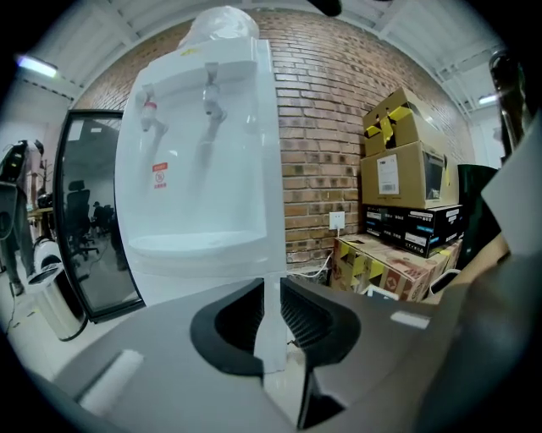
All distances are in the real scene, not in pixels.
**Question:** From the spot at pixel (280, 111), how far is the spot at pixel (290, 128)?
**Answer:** 0.103 m or so.

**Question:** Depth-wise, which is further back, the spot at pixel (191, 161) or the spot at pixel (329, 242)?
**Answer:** The spot at pixel (329, 242) is further away.

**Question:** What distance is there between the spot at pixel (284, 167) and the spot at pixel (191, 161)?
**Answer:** It's about 0.445 m.

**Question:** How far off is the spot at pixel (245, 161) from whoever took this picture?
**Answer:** 0.181 m or so.

